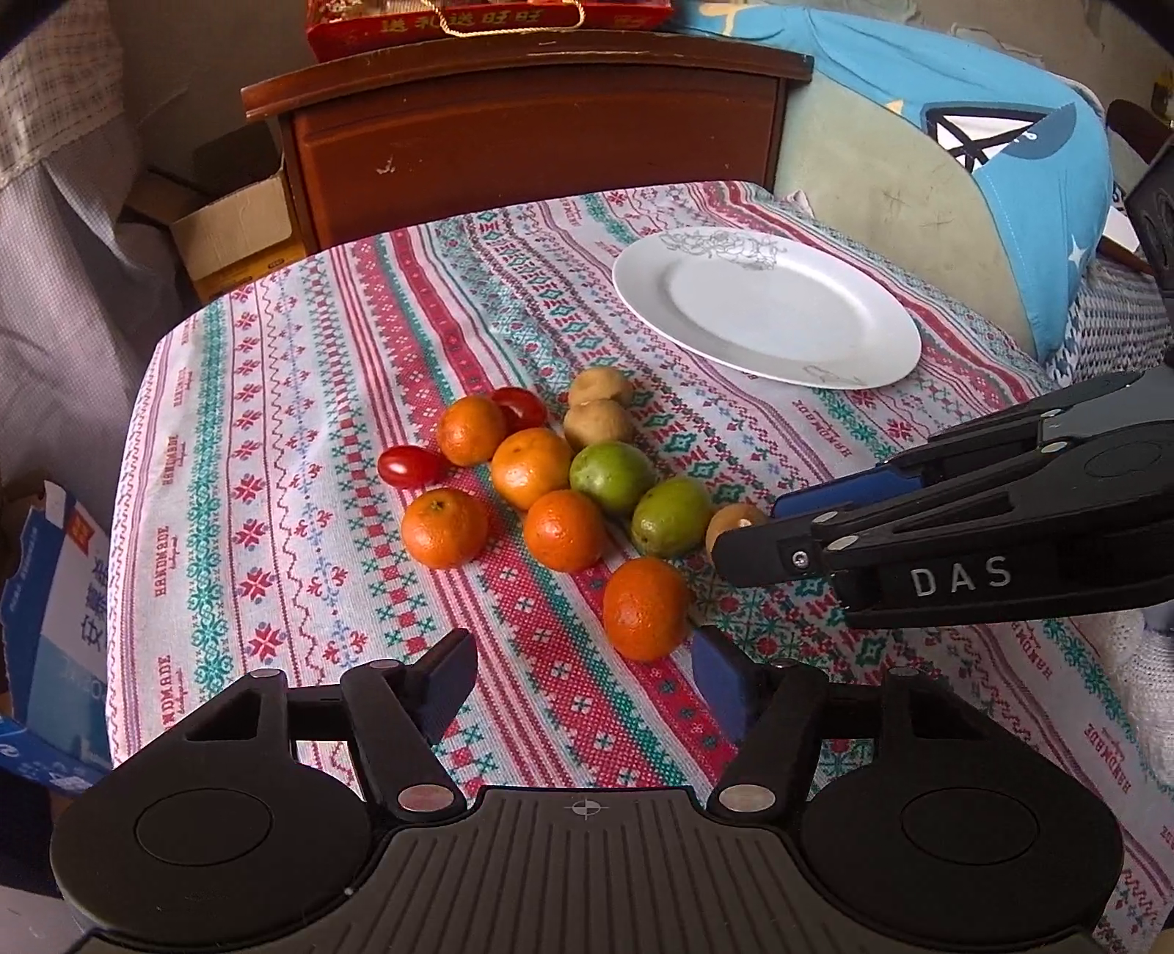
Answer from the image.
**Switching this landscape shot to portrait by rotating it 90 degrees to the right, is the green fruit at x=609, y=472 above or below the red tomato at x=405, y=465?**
Below.

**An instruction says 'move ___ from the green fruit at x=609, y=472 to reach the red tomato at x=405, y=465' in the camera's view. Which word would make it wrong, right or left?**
Right.

